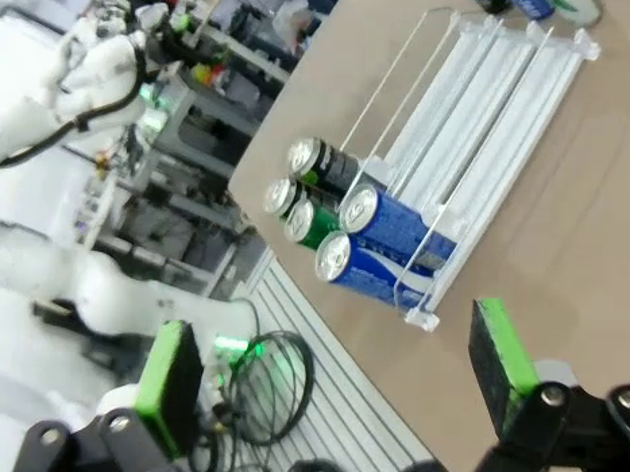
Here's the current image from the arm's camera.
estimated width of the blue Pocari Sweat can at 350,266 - 1.7 in
